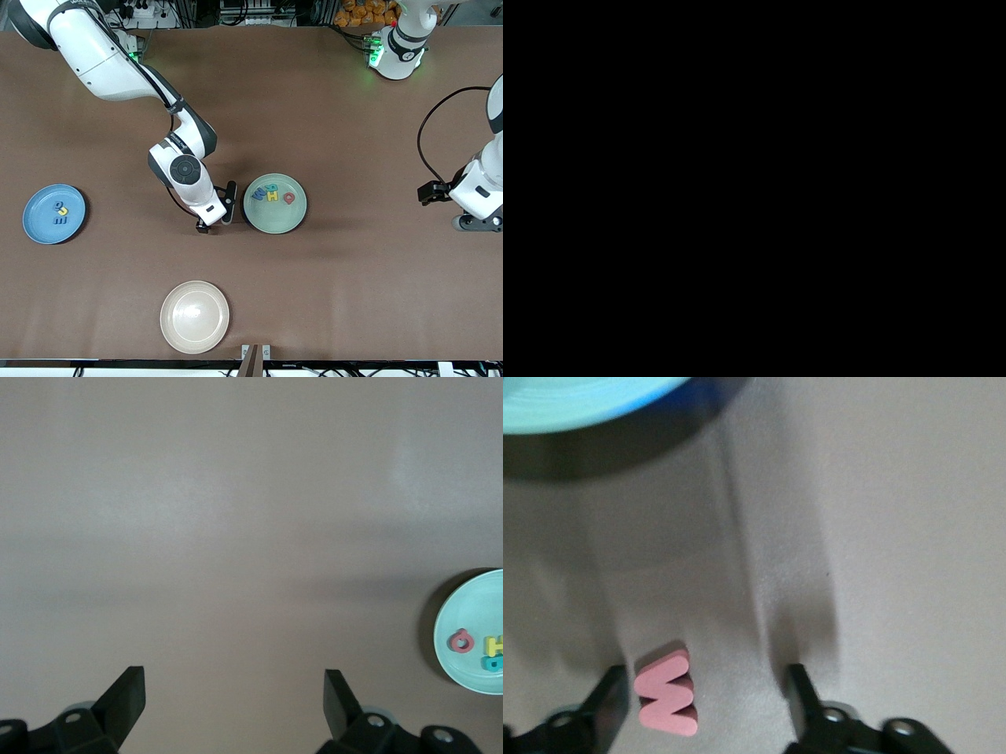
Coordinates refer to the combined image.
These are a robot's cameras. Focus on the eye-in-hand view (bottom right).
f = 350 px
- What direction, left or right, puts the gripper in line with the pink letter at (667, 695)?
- Left
